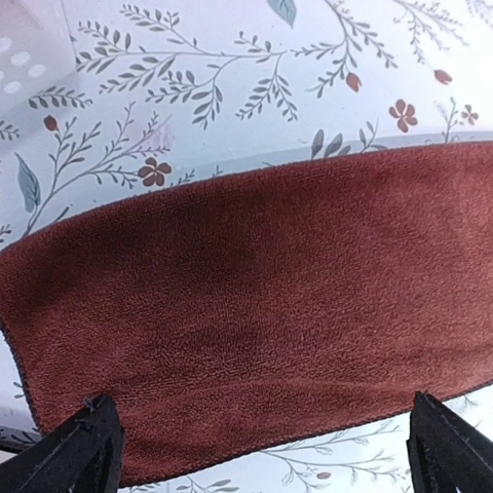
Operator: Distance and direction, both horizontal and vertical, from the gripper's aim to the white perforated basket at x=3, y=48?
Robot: 10.2 centimeters left, 11.4 centimeters up
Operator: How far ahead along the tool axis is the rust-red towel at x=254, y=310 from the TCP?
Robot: 6.3 centimeters
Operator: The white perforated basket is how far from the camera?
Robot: 9.6 centimeters
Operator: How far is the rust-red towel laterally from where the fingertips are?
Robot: 0.5 centimeters left
